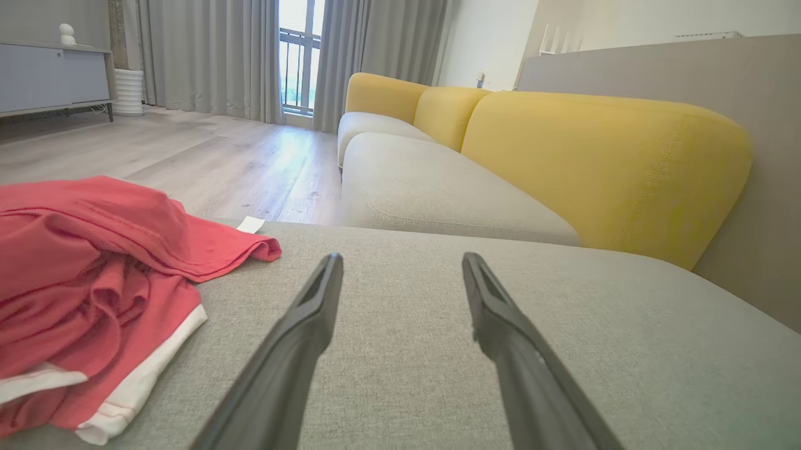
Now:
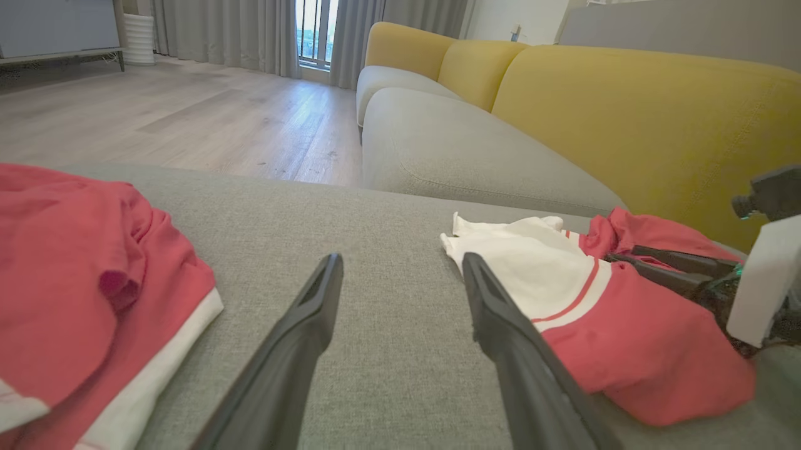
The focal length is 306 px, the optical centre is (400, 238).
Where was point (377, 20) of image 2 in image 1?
[355, 70]
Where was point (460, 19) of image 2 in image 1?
[433, 67]
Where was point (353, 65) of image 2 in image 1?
[335, 111]
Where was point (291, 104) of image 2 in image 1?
[275, 148]
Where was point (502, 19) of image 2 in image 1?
[468, 67]
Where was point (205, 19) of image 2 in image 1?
[193, 72]
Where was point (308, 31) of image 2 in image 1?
[291, 81]
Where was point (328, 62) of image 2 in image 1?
[311, 109]
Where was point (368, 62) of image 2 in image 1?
[348, 109]
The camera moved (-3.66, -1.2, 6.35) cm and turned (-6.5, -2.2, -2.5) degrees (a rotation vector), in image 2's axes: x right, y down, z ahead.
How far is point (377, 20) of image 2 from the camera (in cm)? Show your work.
Match in image 1: (355, 70)
Lens distortion: small
Corrected for the turn = (355, 70) rotated by (6.5, 2.2, 2.5) degrees = (373, 21)
Shift in x = 373 - 377 = -4 px, too small to triangulate
Depth by eye: about 298.6 cm
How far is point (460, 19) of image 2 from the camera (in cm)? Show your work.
Match in image 1: (433, 67)
Lens distortion: small
Corrected for the turn = (433, 67) rotated by (6.5, 2.2, 2.5) degrees = (457, 19)
Shift in x = 457 - 460 = -3 px, too small to triangulate
Depth by eye: about 307.8 cm
